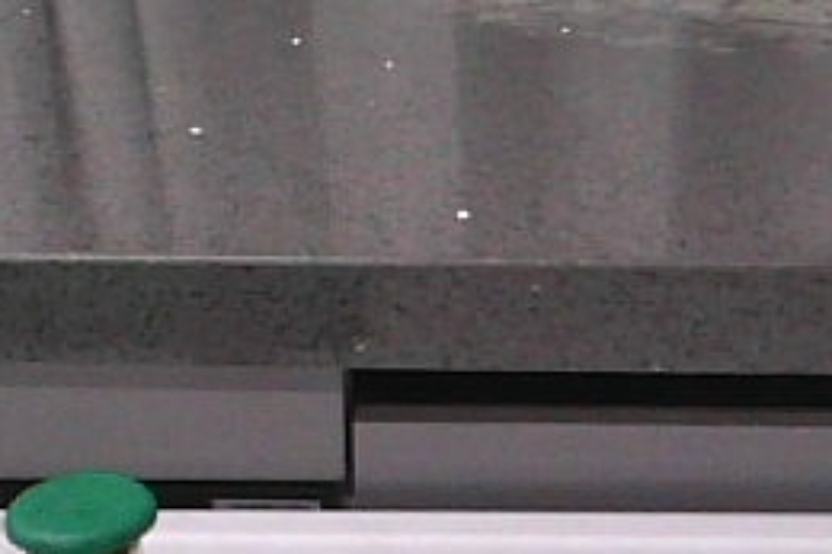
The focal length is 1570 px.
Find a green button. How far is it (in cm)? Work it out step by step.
Position in the image: (78, 520)
Edge pixels: (8, 518), (155, 518)
Size in the image = 155 - 8 = 147 px
Physical size ≈ 3.7 cm
Depth = focal length × physical size / size in the image = 1570 × 3.7 / 147 = 39.5 cm
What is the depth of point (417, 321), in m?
0.527
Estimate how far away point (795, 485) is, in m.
0.567
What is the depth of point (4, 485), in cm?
57.1
